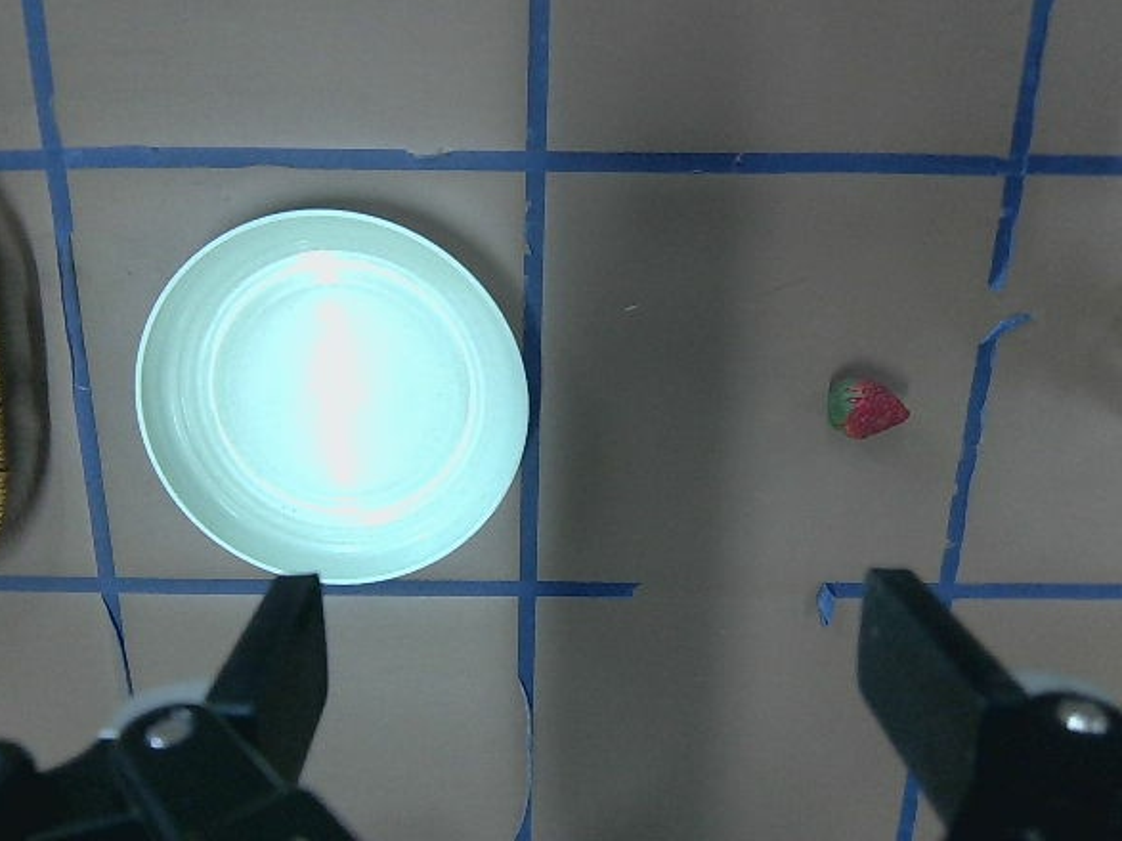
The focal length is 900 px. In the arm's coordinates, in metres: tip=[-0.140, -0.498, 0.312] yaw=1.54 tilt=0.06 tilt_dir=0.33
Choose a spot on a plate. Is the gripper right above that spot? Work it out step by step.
Plate: at (333, 387)
Where the gripper would land: (549, 299)
Offset right in the picture ≈ -0.113 m
Offset up in the picture ≈ -0.042 m
Picture right, in the arm's axes = (cos(yaw), sin(yaw)) = (cos(1.54), sin(1.54)) = (0.031, 1.000)
Picture up, in the arm's axes = (-sin(yaw), cos(yaw)) = (-1.000, 0.031)
Move = offset right × picture right + offset up × picture up = -0.113 × (0.031, 1.000) + (-0.042) × (-1.000, 0.031) = (0.038, -0.114) m
New position = tip + move = (-0.140, -0.498) + (0.038, -0.114) = (-0.102, -0.612) m
Length of the move = √(0.038² + (-0.114)²) = 0.120 m
Lined up (within 0.02 m)? 0.120 ≥ 0.02, so no
